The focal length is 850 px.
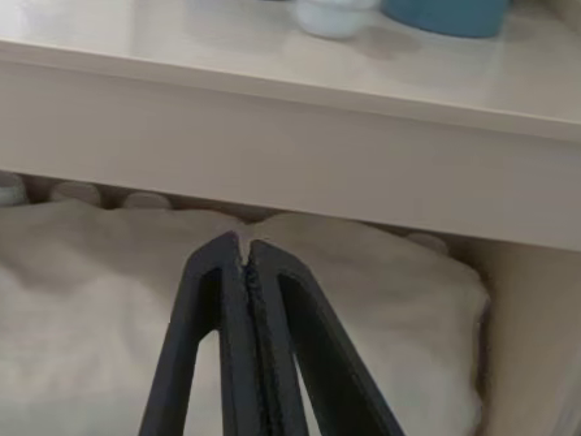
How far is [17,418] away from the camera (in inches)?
33.81

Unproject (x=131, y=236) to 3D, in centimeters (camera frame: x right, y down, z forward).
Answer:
(-17.7, 1.9, 92.9)

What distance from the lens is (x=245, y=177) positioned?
664 mm

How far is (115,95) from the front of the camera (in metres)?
0.624

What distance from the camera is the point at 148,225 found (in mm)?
938

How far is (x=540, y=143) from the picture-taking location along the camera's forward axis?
2.176 ft

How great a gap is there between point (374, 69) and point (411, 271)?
34.8cm

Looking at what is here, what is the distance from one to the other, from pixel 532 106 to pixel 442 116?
2.97 inches

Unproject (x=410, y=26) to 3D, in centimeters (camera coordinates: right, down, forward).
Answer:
(10.5, -17.4, 82.0)

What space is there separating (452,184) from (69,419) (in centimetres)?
47.0

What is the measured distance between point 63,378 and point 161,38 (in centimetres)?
38.5

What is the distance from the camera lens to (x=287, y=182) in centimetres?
66.9

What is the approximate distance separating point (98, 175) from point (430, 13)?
0.348 m

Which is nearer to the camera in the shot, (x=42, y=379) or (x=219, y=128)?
(x=219, y=128)

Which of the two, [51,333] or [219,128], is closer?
[219,128]

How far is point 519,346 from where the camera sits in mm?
893

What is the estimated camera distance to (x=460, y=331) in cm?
94.7

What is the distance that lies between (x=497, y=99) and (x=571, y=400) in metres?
0.297

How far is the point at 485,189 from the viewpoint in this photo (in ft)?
2.233

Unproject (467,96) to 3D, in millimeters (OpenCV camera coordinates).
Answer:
(128, -89, 667)
